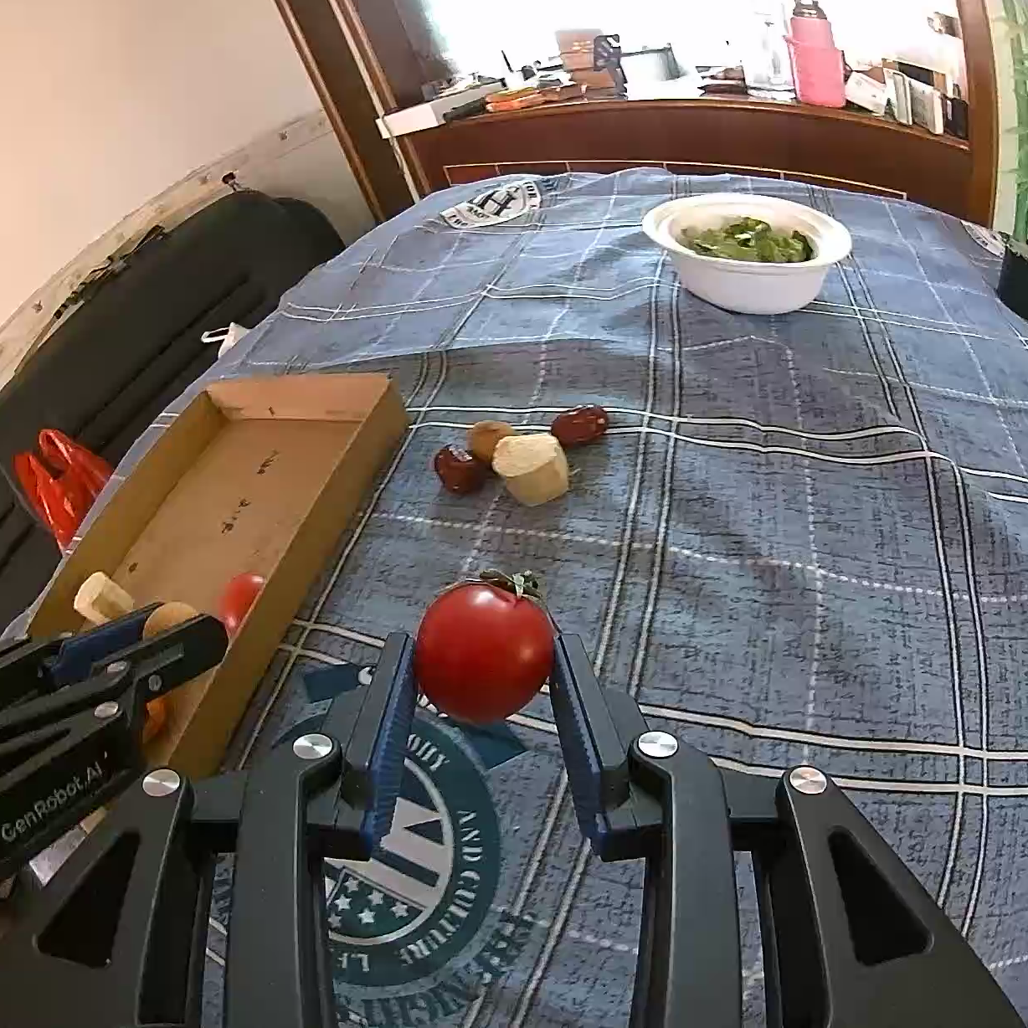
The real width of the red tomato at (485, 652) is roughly 31 millimetres.
